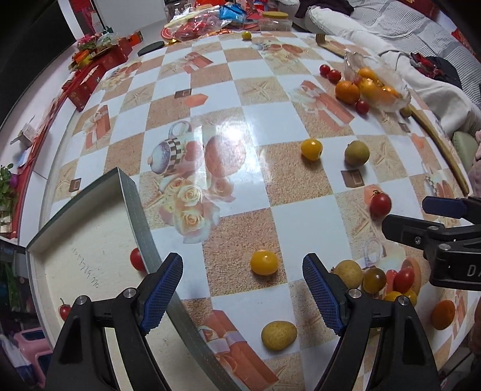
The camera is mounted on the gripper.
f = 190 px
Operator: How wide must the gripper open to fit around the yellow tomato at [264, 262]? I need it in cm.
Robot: 2.2 centimeters
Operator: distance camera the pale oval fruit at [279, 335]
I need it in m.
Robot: 0.107 meters
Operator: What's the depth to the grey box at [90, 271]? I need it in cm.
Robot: 13.8 centimeters
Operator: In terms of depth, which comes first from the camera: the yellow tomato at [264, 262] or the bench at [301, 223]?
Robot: The yellow tomato
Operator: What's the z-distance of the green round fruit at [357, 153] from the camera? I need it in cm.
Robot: 15.2 centimeters
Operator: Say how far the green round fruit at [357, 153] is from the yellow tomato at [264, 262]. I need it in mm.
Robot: 136 millimeters
